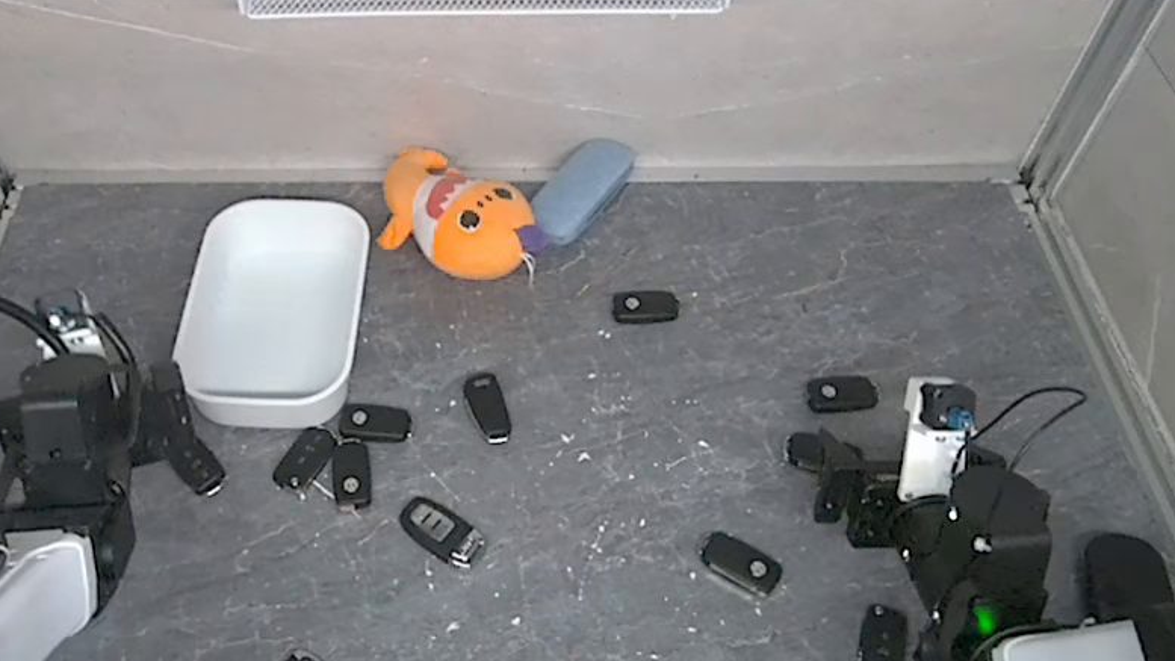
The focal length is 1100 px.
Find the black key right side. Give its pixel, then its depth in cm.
(838, 394), 104.5 cm
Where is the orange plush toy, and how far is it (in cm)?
(463, 226), 107.4 cm
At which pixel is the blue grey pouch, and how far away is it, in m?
(589, 180), 1.195 m
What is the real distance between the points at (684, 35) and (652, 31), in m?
0.033
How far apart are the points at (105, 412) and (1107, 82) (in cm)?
103.0
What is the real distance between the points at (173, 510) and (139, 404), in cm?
18.3
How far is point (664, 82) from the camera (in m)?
1.188
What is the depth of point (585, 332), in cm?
110.5
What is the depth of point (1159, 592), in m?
0.908
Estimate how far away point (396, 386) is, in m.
1.055
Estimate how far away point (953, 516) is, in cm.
72.8
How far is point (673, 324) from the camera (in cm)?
111.2
